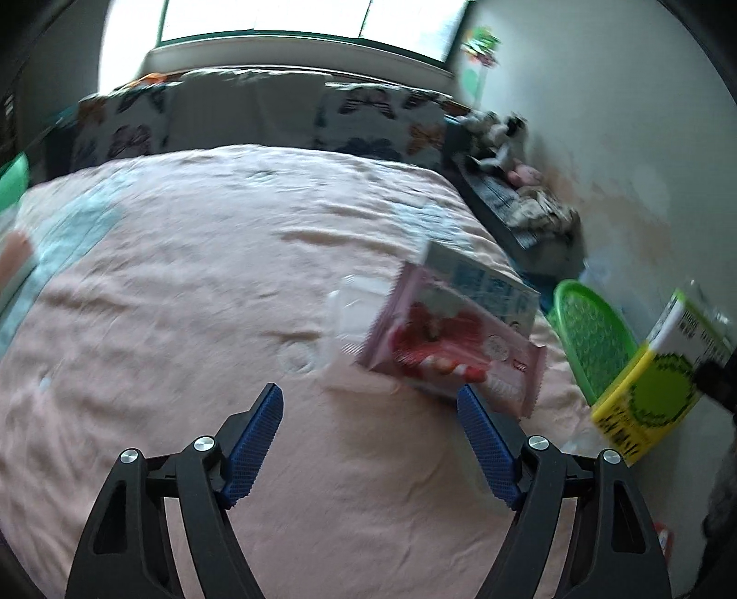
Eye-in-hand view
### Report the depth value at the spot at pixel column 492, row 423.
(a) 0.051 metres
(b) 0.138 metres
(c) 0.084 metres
c

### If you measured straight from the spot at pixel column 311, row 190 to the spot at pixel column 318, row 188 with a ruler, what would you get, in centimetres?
1.2 centimetres.

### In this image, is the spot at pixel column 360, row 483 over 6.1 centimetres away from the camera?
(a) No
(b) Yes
b

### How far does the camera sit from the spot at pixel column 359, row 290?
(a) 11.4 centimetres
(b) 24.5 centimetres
b

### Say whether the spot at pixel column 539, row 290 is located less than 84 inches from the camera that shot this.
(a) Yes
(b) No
a

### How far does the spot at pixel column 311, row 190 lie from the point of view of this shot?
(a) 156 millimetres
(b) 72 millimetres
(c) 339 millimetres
c

